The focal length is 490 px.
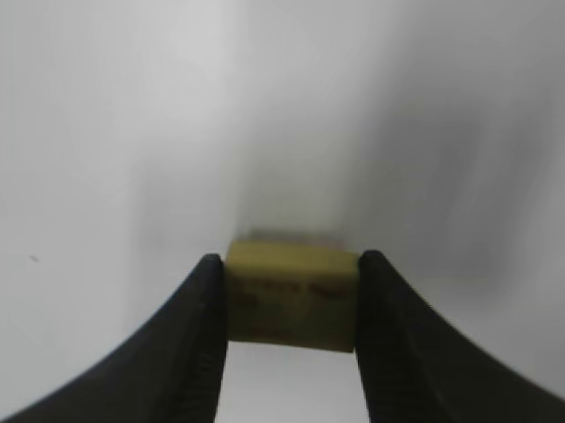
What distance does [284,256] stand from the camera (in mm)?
106

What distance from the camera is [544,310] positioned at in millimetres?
135

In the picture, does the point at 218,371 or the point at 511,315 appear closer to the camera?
the point at 218,371

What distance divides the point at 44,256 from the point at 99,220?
0.02 metres

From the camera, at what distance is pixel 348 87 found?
110mm

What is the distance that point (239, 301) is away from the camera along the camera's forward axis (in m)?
0.11

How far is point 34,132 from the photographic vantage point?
0.12m

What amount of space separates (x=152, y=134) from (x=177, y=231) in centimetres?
2.7

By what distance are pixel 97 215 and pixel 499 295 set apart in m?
0.11

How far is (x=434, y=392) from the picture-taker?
0.07 meters

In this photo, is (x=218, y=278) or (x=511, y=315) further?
(x=511, y=315)

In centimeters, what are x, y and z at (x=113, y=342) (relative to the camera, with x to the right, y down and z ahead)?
(-4.8, 3.8, 14.5)

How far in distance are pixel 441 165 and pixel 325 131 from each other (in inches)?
1.16

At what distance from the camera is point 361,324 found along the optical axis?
108 mm

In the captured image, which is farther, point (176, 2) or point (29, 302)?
point (29, 302)

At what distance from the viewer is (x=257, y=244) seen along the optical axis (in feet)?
0.36

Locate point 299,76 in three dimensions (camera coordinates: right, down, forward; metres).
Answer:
(0.004, -0.030, 0.109)

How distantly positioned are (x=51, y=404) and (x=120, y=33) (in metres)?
0.08

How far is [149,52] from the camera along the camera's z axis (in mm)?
108

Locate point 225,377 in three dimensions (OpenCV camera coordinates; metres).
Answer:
(-0.017, 0.050, 0.150)
